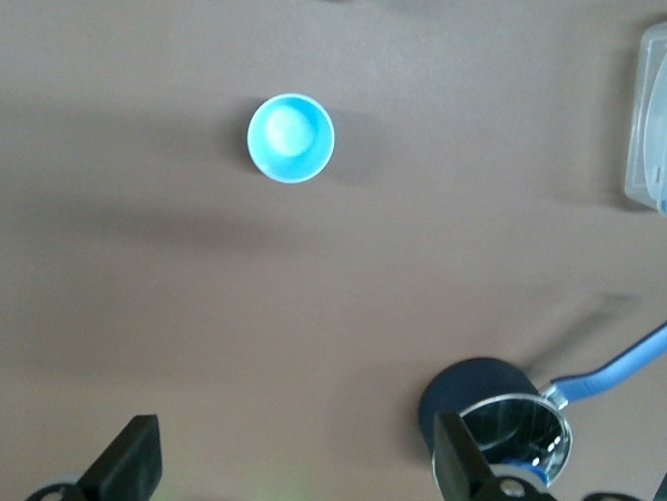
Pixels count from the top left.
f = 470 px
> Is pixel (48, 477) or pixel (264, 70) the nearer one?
The nearer one is pixel (264, 70).
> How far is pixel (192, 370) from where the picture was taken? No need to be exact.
Approximately 22 inches.
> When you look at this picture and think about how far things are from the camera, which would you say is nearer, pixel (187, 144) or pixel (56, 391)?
Closer: pixel (187, 144)
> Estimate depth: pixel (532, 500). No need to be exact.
4 inches or so.
